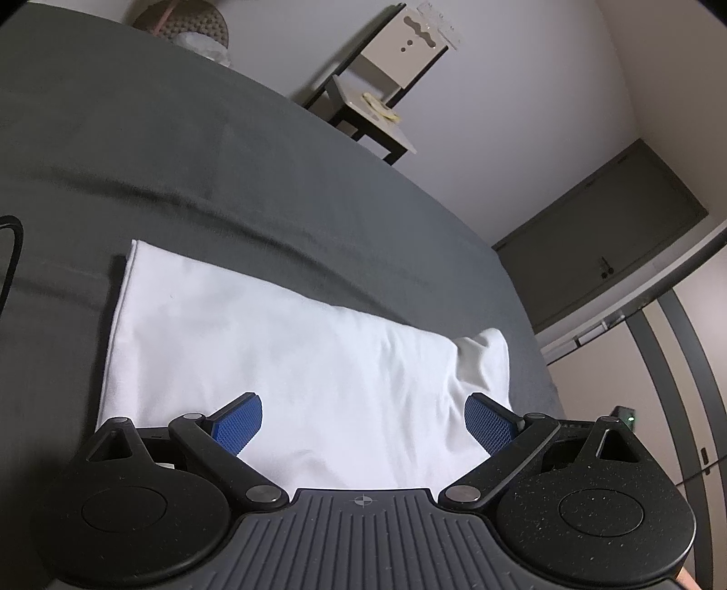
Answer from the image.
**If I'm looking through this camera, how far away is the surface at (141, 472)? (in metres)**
I'd say 0.060m.

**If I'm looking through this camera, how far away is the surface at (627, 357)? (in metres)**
I'd say 1.773m.

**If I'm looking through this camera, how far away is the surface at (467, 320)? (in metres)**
I'd say 0.510m.

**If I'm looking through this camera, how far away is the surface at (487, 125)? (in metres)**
I'd say 1.817m.

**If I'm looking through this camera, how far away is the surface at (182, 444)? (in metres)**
I'd say 0.078m.

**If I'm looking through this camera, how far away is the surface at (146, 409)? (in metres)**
I'd say 0.143m.

